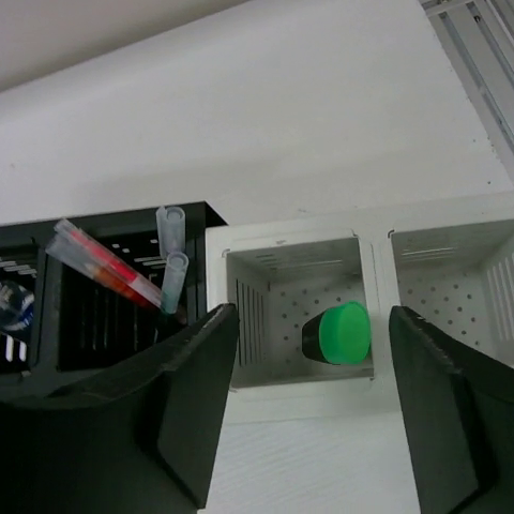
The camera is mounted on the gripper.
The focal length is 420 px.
(1) How far forward is the black organizer seen at 87,329, measured from the fingertips along where the gripper points (centimetres)? A rough figure will do.
Solution: About 5cm.
(2) Which way must you shift to be aligned with the black organizer seen at 87,329: left or right?
Solution: Left.
